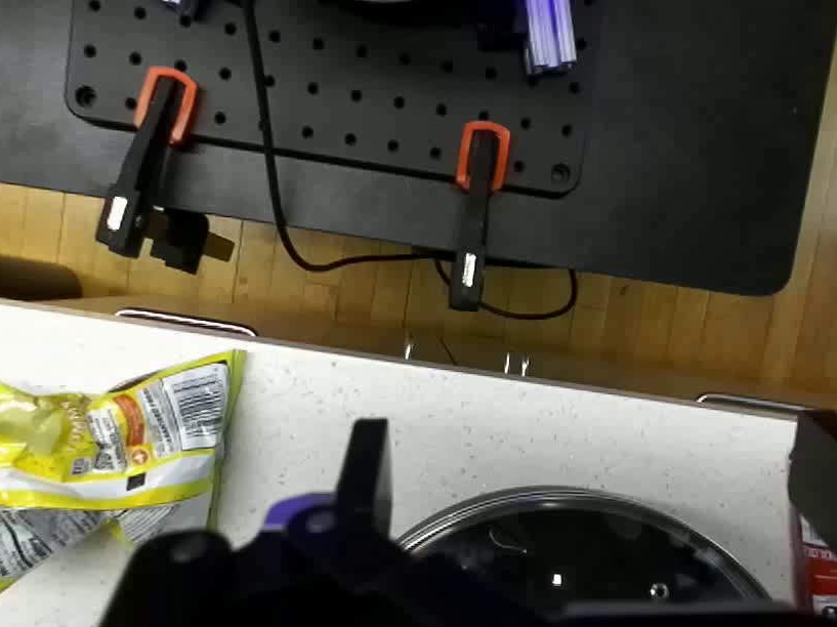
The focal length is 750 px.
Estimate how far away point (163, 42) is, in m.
0.430
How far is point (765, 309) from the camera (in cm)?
135.8
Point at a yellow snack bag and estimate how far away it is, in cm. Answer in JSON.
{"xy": [50, 464], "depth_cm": 36.7}
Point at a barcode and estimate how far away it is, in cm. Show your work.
Pixel: (196, 387)
Edge pixels: (192, 368), (214, 445)
Size in the image = √((214 − 192)² + (445 − 368)²) = 80 px
Real size ≈ 4.2 cm
Depth = focal length × real size ÷ size in the image = 750 × 4.2 ÷ 80 = 39.4 cm
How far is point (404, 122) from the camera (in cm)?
44.5
